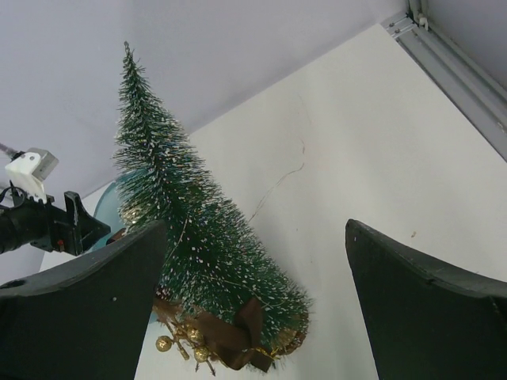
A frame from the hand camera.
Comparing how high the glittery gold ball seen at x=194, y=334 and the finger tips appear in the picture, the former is lower.
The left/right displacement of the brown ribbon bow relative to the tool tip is 0.017 meters left.
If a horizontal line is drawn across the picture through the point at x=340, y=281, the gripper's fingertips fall above it.
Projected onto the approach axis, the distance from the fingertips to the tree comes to 0.028 meters.
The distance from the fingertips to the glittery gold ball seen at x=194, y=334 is 0.145 meters.
